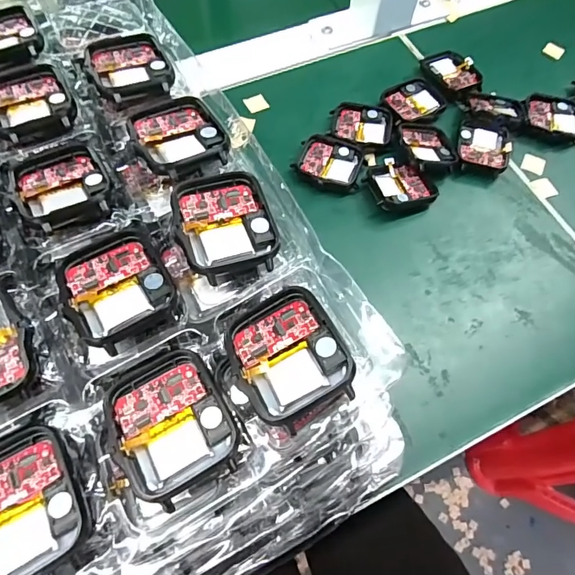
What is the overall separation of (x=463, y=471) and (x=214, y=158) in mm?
933

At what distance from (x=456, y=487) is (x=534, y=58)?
81.6 centimetres

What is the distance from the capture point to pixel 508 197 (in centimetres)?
30.6

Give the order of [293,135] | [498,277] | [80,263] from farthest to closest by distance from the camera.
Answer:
[293,135] > [498,277] > [80,263]

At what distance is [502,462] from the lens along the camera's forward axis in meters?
0.849

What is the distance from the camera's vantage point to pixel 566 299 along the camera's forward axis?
0.895 ft

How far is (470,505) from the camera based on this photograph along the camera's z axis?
34.78 inches

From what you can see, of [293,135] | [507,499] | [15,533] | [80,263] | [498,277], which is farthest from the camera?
[507,499]

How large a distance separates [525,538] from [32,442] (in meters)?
1.024

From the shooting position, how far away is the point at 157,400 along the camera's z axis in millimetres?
153

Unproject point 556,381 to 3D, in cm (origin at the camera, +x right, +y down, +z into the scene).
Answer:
(15.4, 5.4, 24.9)

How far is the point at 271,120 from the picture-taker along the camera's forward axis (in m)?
0.325

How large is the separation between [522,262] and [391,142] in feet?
0.399

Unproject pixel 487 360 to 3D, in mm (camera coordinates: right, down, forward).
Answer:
(118, 43, 256)

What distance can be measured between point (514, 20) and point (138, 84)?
0.352 m

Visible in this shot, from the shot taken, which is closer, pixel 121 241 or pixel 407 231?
pixel 121 241

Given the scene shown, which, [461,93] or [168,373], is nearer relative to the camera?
[168,373]

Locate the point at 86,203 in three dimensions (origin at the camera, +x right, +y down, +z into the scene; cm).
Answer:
(-8.5, -3.5, 18.3)

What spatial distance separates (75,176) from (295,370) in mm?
129

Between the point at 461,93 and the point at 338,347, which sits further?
the point at 461,93

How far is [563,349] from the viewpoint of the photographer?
25.8 cm

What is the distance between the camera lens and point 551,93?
0.347m

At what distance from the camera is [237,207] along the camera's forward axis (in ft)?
0.592
